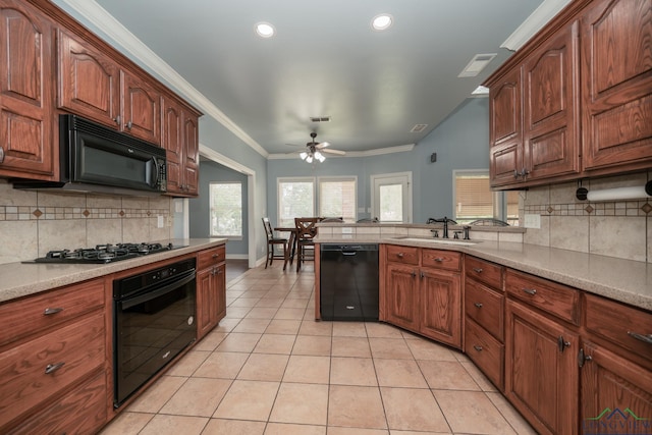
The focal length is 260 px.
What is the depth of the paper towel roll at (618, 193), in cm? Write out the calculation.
Edge pixels: (586, 196), (645, 192)
Real size ≈ 31.0 cm
Apparent size = √((645 − 586)² + (196 − 192)²) = 59 px
Depth = focal length × real size ÷ apparent size = 260 × 31.0 ÷ 59 = 136.6 cm
